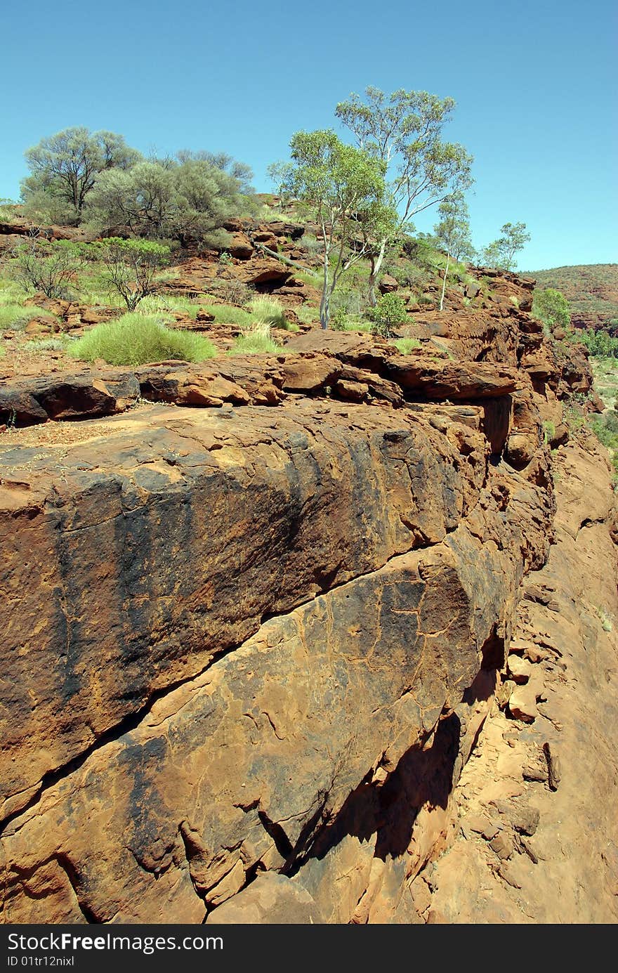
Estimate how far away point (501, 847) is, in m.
6.15
